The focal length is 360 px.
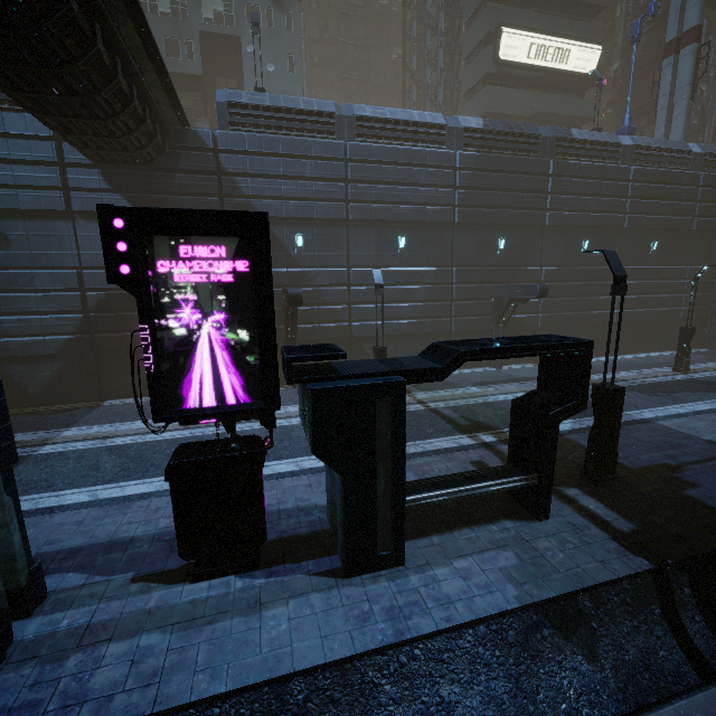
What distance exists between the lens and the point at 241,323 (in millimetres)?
5746

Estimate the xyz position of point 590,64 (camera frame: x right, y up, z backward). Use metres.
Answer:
(20.85, 26.38, -32.16)

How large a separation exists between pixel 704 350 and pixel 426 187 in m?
23.8

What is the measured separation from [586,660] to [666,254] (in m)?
28.1

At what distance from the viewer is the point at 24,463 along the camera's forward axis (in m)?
10.6

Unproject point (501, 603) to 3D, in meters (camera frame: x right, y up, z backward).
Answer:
(2.25, -3.84, -5.60)

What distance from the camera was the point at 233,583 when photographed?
240 inches

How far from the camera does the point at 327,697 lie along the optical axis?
4668 mm

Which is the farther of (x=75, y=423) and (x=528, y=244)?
(x=528, y=244)

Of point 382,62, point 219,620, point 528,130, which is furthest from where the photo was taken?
point 382,62

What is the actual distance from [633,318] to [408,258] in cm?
1675

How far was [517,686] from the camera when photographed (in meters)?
5.08

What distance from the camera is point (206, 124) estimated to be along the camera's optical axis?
29.2 m

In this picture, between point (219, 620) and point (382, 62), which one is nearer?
point (219, 620)

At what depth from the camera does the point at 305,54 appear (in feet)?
168

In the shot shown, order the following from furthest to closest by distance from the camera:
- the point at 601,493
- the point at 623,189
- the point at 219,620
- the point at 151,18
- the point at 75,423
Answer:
the point at 151,18
the point at 623,189
the point at 75,423
the point at 601,493
the point at 219,620

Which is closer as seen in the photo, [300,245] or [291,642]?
[291,642]

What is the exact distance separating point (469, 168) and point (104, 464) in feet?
68.5

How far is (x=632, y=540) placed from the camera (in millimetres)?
6898

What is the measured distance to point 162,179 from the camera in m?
15.7

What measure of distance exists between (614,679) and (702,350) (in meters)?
29.7

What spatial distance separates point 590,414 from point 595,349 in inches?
510

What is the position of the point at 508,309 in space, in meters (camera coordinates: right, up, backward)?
(8.43, 2.73, -20.05)
